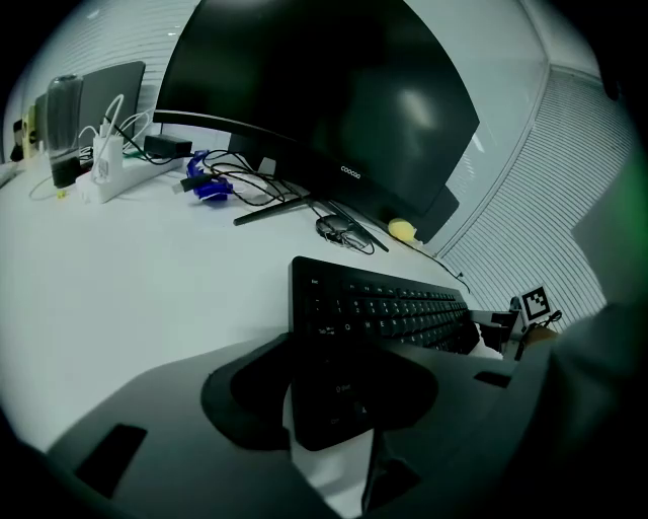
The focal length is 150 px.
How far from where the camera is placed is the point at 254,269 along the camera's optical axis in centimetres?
15.5

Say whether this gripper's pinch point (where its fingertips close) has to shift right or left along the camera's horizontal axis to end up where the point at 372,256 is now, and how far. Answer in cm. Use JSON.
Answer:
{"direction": "right", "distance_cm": 9.1}

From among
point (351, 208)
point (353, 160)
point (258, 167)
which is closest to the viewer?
point (353, 160)

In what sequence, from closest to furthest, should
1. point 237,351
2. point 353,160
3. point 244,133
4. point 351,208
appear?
point 237,351, point 244,133, point 353,160, point 351,208

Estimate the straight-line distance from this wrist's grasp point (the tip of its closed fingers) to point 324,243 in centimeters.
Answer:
16.2

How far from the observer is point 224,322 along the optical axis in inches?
4.11

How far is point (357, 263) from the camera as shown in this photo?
0.257 m

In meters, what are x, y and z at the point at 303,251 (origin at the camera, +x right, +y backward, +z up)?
(-0.027, -0.211, 0.011)

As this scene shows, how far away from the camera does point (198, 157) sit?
0.202 m

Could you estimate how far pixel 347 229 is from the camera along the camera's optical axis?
0.256m

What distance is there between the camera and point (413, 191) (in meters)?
0.325

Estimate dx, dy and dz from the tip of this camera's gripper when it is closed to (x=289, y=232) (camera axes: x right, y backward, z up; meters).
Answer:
(-0.059, -0.117, 0.095)

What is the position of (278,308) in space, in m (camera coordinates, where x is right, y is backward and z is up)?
(-0.041, -0.137, -0.046)

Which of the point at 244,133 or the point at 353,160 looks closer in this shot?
the point at 244,133

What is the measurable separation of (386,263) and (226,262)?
28.6 cm

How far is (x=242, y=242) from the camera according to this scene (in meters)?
0.172

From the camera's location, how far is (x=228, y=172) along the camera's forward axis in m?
0.177

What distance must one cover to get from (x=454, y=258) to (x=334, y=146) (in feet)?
2.822

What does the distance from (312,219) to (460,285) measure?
27.18 inches

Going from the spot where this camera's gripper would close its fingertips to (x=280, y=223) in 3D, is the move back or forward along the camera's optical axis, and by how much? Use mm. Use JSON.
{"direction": "forward", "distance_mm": 125}

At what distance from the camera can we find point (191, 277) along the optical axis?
11.4 centimetres

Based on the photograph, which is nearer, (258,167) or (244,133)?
(244,133)

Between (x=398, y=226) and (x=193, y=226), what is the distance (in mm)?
499

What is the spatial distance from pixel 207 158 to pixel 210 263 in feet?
0.704

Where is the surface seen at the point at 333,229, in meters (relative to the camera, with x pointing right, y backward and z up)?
(0.018, -0.248, 0.050)

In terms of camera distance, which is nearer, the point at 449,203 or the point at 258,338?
the point at 258,338
